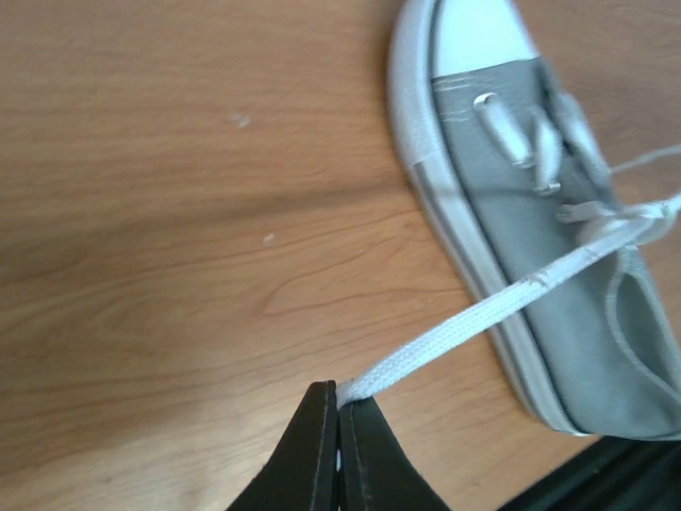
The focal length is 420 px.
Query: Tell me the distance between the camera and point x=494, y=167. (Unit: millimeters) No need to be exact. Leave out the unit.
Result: 196
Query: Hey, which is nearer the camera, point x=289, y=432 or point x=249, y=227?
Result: point x=289, y=432
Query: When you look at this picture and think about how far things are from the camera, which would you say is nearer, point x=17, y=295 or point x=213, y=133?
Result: point x=17, y=295
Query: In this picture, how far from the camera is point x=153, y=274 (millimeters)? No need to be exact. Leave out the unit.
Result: 147
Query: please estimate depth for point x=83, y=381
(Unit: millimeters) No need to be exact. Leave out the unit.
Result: 132
